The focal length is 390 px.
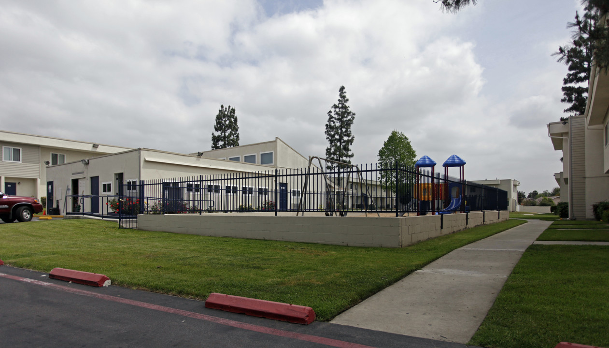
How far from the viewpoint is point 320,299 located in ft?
17.4

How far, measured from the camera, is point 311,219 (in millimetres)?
11562

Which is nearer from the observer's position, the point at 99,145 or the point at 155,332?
the point at 155,332

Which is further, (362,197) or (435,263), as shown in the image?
(362,197)

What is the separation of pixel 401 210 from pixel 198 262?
5577mm

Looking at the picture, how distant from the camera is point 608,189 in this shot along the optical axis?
74.8 feet

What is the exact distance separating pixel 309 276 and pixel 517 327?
3.43 meters

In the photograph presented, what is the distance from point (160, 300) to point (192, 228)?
894 cm

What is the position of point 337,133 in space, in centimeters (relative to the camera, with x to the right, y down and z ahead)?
(451, -546, 5322)

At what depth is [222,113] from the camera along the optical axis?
2304 inches

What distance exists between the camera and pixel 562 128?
91.6ft

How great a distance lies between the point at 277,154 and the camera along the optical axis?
33031 millimetres

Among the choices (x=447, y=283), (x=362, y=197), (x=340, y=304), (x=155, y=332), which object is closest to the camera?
(x=155, y=332)

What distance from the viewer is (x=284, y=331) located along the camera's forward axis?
430cm

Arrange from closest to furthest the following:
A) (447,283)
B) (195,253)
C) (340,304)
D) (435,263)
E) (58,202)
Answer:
(340,304), (447,283), (435,263), (195,253), (58,202)

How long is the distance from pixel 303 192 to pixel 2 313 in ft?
27.7

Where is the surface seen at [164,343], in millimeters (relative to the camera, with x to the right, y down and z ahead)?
(-1413, 1708, 3965)

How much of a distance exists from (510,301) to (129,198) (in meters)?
15.9

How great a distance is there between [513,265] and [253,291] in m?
5.00

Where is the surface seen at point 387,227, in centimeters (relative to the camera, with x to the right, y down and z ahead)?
(212, 137, 1009)

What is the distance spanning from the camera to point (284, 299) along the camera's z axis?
5.24 meters

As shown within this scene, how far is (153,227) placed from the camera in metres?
15.5
